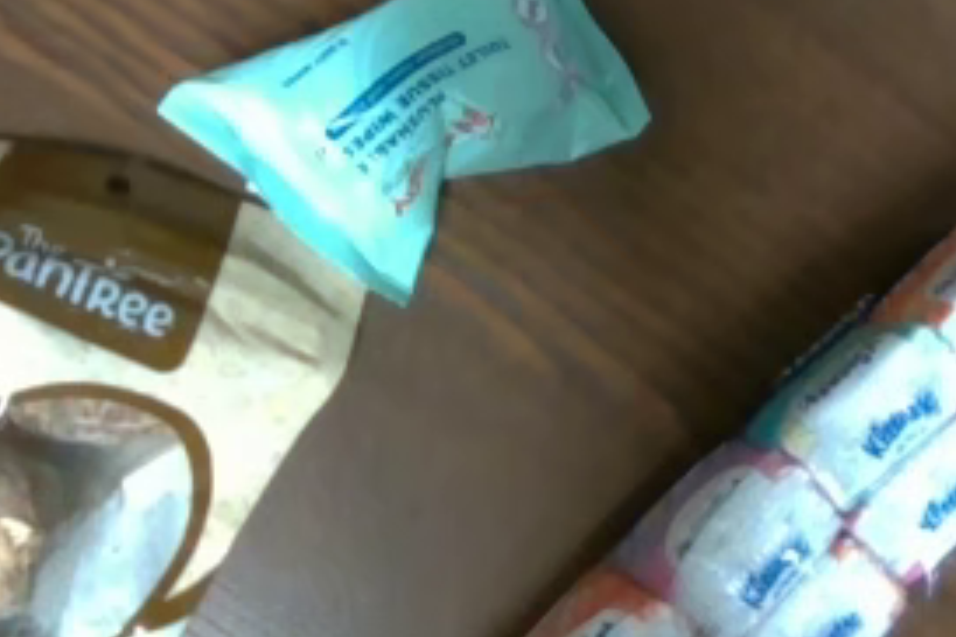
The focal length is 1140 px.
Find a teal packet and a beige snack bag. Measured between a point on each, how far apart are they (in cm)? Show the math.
Teal packet: pixel (463, 85), depth ~ 32.6 cm
Beige snack bag: pixel (106, 320), depth ~ 31.0 cm
Difference in the image plane ~ 11.8 cm
Depth difference = 32.6 - 31.0 = 1.6 cm
Straight-line distance = sqrt(difference in the image plane**2 + depth difference**2) = sqrt(11.8**2 + 1.6**2) = 11.9 cm
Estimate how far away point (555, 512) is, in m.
0.369
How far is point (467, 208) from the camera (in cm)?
36.9
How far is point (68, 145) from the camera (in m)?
0.350
